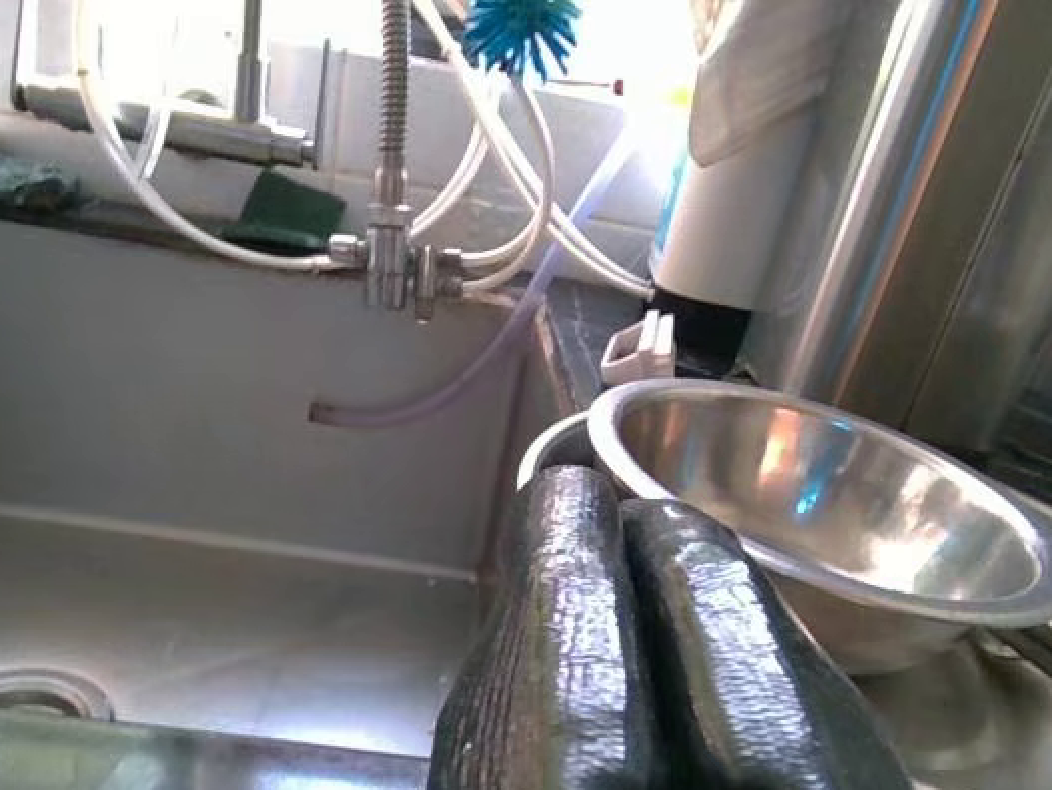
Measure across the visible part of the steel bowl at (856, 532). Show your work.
Real span: about 10.9 cm
Edges: (645, 381), (989, 627)
Apparent span = sqrt((989 - 645)^2 + (627 - 381)^2) = 423 px
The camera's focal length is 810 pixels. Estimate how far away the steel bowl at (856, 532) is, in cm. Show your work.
Depth = focal length * real span / apparent span = 810 * 10.9 / 423 = 20.9 cm
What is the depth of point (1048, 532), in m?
0.21
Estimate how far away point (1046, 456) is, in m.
0.42
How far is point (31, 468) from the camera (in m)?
0.59
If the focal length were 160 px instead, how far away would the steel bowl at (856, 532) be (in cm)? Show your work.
Depth = focal length * real span / apparent span = 160 * 10.9 / 423 = 4.1 cm
